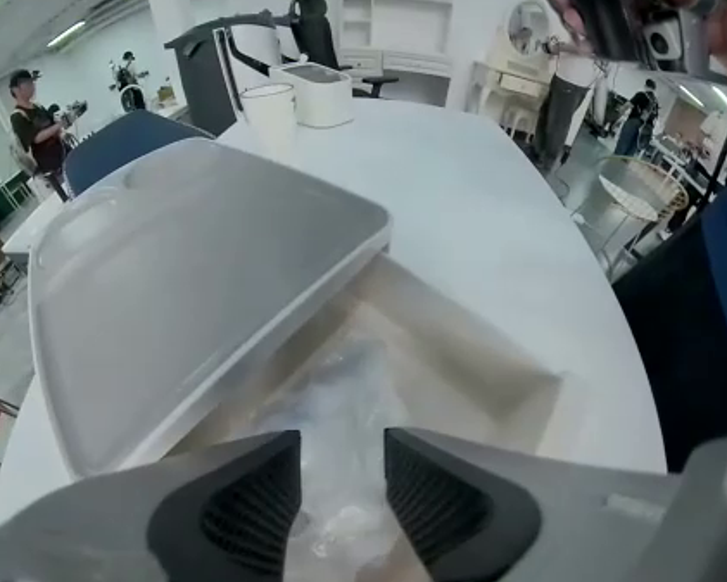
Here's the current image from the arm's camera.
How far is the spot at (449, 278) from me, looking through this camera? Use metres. About 0.230 metres.
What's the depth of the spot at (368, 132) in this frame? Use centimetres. About 42.7 centimetres.
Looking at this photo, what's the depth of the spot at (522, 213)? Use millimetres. About 305 millimetres.
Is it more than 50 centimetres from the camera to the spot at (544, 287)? No.
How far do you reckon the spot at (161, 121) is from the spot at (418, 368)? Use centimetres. About 79.4 centimetres.
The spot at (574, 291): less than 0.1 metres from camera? No.
